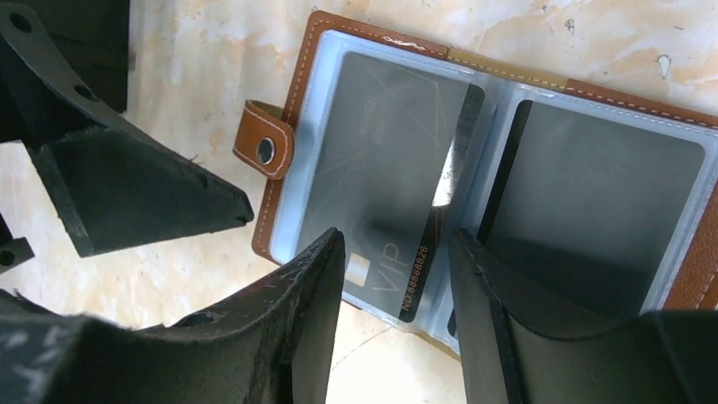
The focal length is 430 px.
Measured end to end, the dark grey VIP card located at x=405, y=111 is approximately 3.4 inches.
A straight line from the card holder located at x=610, y=184 to the dark grey VIP card located at x=405, y=111 would be 2.8 inches long.
By my estimate, the card holder located at x=610, y=184 is 4.8 inches from the camera.
